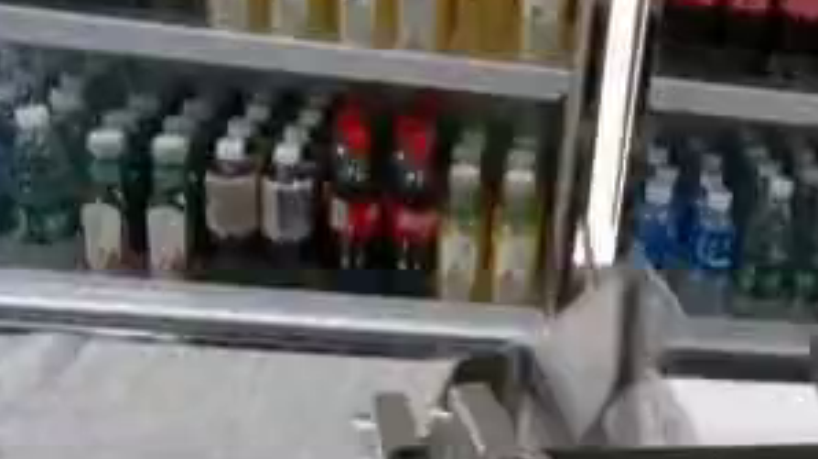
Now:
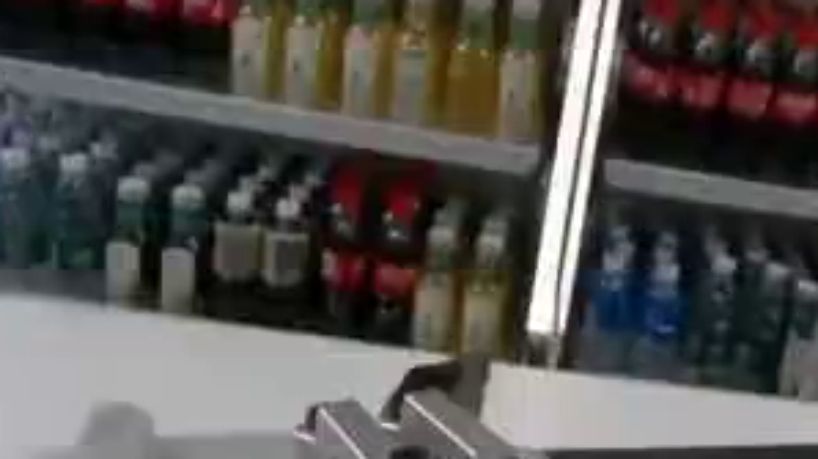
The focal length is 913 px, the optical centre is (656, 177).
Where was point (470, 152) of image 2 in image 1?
[490, 78]
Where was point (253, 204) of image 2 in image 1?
[246, 152]
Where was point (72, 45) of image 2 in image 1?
out of view
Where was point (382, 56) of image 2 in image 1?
out of view
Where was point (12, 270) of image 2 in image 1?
out of view
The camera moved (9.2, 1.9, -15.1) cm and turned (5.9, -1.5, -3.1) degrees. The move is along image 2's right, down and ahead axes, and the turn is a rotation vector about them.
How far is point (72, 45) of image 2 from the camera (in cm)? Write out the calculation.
Match in image 1: out of view, so can't triangulate
Depth ≈ 122.2 cm
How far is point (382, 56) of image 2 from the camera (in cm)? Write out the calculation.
Match in image 1: out of view, so can't triangulate
Depth ≈ 124.8 cm
